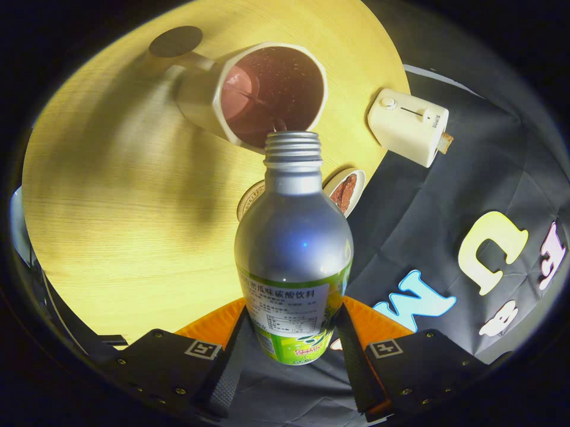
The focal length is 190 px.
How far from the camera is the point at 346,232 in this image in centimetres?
9.1

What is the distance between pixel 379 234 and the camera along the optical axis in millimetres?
646

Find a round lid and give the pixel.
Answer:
(249, 200)

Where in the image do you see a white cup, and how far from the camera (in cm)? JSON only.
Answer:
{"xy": [266, 95], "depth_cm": 15.8}

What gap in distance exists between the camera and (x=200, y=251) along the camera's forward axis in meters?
0.270

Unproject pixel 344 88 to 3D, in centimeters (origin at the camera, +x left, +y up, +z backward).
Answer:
(-10.4, 26.7, -27.6)

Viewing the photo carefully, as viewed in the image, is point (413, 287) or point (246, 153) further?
point (413, 287)

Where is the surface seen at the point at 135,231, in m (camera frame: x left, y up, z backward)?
(0.184, -0.023, -0.185)

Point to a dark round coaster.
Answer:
(175,40)

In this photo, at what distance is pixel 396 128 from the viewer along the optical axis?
0.333m

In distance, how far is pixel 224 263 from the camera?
319mm

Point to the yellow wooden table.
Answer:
[111, 207]

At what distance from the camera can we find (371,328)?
8.3cm

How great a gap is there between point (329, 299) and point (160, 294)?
0.298 metres

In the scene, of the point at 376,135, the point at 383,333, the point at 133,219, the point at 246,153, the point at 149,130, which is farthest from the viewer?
the point at 376,135

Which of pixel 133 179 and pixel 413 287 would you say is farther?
pixel 413 287

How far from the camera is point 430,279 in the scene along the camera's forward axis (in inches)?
20.43

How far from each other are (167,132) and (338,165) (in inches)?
13.75

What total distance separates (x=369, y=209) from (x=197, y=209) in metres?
0.610

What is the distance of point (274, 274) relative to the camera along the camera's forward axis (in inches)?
3.16

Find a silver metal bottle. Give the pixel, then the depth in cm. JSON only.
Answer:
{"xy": [294, 236], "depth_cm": 7.9}

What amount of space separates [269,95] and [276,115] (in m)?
0.032

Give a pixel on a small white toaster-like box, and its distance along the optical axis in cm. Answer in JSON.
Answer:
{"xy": [407, 126], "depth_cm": 30.9}
